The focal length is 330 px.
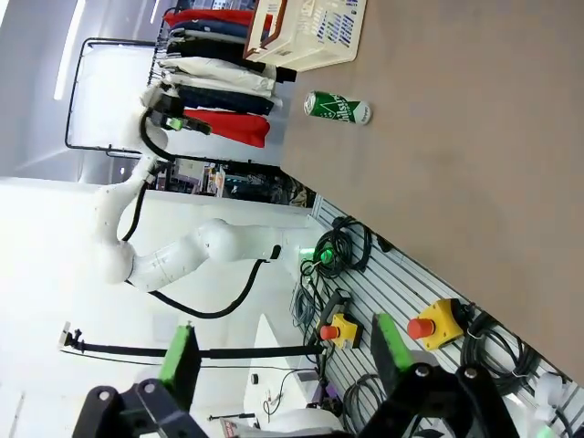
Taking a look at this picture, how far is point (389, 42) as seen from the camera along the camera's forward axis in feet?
1.930

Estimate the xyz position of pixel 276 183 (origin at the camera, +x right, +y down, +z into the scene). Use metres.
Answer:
(-0.169, -0.491, 3.697)

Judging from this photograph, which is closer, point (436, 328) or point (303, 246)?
point (436, 328)

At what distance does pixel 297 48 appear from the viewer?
727 millimetres

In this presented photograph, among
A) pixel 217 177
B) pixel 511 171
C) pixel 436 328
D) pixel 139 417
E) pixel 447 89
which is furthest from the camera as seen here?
pixel 217 177

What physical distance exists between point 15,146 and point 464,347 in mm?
3015

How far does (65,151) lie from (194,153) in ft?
5.786

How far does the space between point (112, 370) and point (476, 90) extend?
8.069ft

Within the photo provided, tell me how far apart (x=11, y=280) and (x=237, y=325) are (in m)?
1.640

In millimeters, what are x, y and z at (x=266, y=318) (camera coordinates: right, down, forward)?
(-97, 368, 1288)

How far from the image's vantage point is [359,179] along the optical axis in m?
0.678

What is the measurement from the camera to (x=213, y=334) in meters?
2.117

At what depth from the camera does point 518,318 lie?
31.5cm

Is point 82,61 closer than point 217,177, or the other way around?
point 82,61

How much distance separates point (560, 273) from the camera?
0.887 feet

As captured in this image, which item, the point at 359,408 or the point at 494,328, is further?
the point at 359,408

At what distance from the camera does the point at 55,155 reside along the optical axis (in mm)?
2746

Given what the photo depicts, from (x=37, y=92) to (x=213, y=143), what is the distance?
68.22 inches

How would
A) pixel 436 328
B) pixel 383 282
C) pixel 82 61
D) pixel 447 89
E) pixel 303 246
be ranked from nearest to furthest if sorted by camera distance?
pixel 447 89, pixel 436 328, pixel 383 282, pixel 303 246, pixel 82 61

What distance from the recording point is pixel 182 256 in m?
0.903

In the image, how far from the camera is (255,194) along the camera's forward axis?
3689mm

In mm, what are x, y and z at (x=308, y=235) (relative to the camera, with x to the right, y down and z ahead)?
(59, 28, 1089)

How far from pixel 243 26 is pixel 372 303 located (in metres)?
1.830
